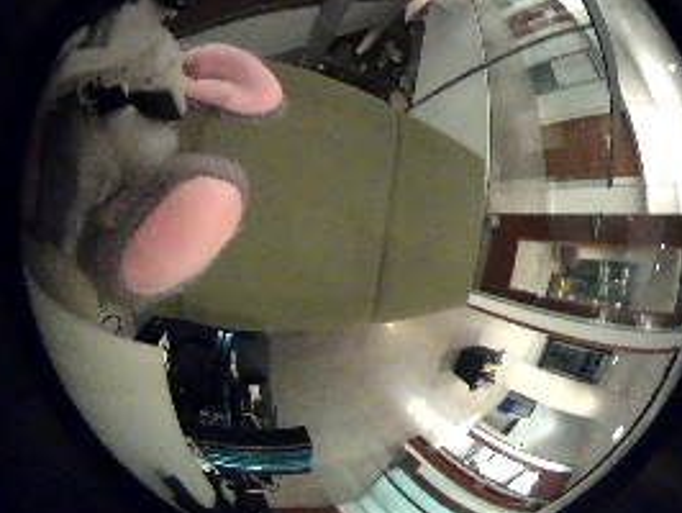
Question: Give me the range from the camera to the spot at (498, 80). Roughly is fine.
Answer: roughly 120 cm

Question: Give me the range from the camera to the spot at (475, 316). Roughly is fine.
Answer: roughly 169 cm

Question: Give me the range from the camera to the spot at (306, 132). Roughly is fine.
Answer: roughly 43 cm

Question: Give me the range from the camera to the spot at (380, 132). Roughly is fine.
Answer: roughly 50 cm

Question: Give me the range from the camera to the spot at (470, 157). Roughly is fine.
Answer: roughly 67 cm

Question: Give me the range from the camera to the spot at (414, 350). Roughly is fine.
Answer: roughly 141 cm

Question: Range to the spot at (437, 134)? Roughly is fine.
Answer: roughly 58 cm

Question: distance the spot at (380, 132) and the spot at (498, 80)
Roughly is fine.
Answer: roughly 262 cm

